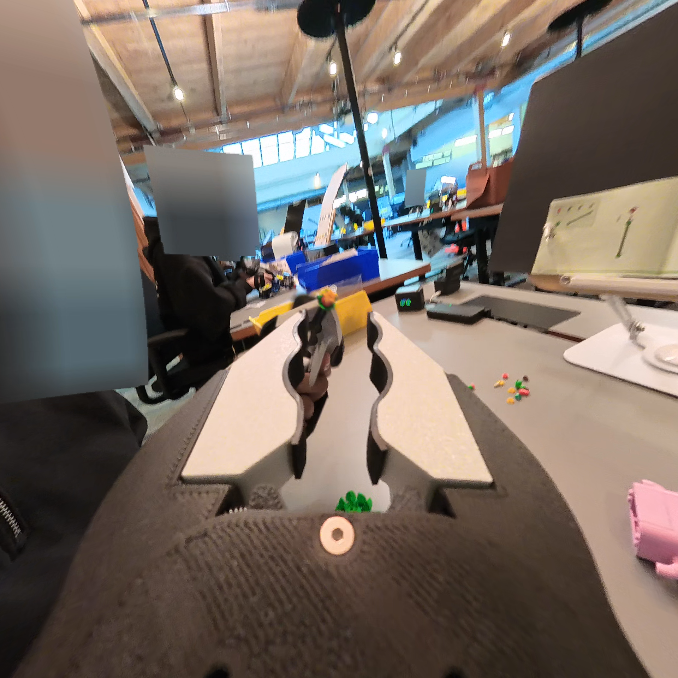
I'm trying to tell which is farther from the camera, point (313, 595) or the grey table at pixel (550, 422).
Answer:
the grey table at pixel (550, 422)
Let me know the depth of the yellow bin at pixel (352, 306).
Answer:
roughly 75.7 centimeters
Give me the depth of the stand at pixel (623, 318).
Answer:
roughly 41.8 centimeters
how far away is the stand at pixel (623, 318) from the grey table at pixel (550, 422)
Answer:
roughly 21.7 centimeters
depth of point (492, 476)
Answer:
roughly 6.4 centimeters
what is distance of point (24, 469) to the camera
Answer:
roughly 21.9 centimeters
